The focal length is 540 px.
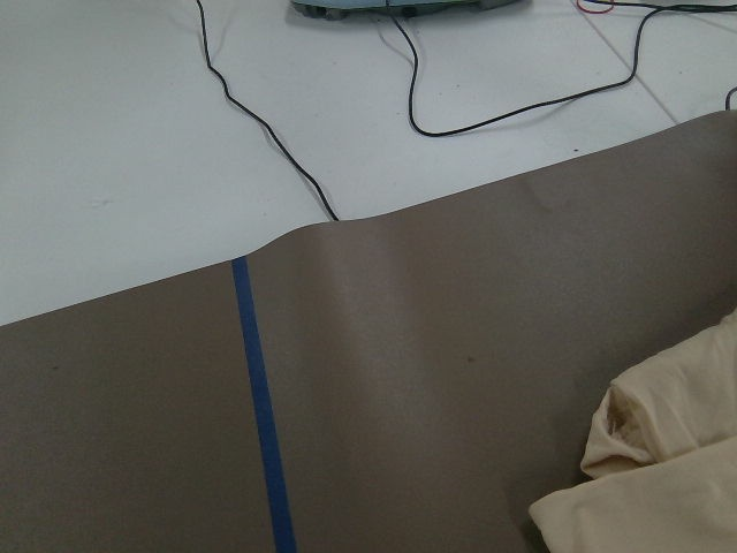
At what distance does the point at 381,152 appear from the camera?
1.756ft

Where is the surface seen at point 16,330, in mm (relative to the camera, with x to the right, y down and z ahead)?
(-231, 33, 351)

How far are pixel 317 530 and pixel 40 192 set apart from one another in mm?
487

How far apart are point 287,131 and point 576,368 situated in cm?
39.6

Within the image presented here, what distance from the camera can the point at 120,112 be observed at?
617 mm

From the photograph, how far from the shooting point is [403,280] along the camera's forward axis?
1.093ft

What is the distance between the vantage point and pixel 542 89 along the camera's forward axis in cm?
55.5

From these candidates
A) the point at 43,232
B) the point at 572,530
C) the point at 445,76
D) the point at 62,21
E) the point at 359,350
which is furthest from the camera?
the point at 62,21

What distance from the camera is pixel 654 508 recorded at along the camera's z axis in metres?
0.241

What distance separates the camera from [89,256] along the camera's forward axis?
508mm

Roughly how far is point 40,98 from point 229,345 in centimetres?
52.2

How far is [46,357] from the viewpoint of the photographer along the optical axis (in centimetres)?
33.7

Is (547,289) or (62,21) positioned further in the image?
(62,21)

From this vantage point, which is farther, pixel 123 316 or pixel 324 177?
pixel 324 177

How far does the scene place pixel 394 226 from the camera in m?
0.355

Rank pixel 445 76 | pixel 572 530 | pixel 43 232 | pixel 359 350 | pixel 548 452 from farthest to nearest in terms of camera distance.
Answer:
pixel 445 76 → pixel 43 232 → pixel 359 350 → pixel 548 452 → pixel 572 530

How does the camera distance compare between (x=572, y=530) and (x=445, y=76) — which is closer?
(x=572, y=530)

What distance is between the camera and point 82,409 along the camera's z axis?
1.035 ft

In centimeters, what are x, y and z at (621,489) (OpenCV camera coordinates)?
(11.5, 9.6, 24.5)

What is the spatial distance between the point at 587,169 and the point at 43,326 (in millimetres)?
375

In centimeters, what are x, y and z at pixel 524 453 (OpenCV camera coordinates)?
(7.9, 8.8, 27.3)

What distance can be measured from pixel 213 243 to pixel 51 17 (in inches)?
20.18

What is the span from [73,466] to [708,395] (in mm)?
336
